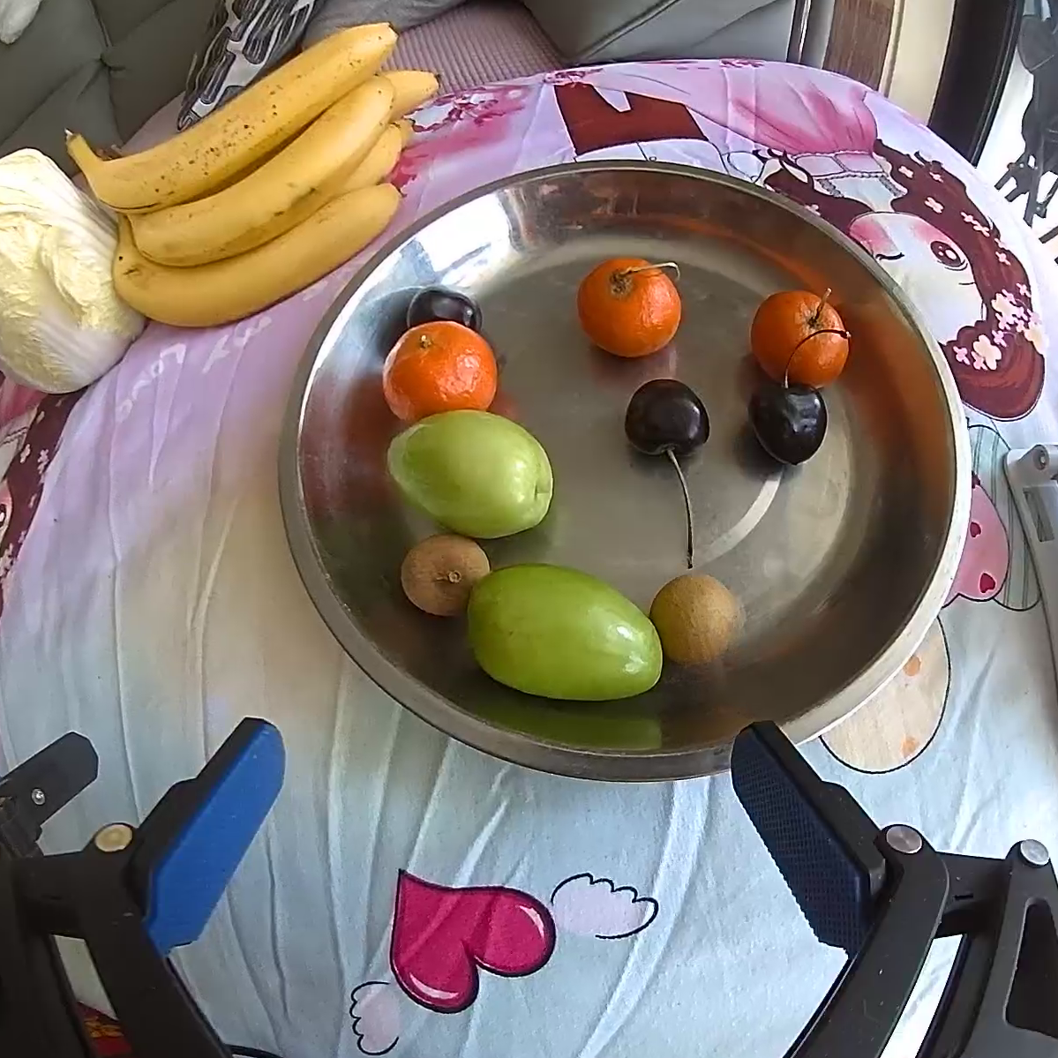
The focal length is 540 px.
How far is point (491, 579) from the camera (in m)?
0.150
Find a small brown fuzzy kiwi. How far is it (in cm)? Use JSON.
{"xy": [441, 568], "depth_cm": 15.9}
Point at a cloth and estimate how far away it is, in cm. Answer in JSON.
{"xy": [431, 911], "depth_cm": 14.3}
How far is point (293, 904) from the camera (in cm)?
15.1
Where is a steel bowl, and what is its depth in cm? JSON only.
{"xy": [838, 552], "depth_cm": 15.3}
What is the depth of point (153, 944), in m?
0.043
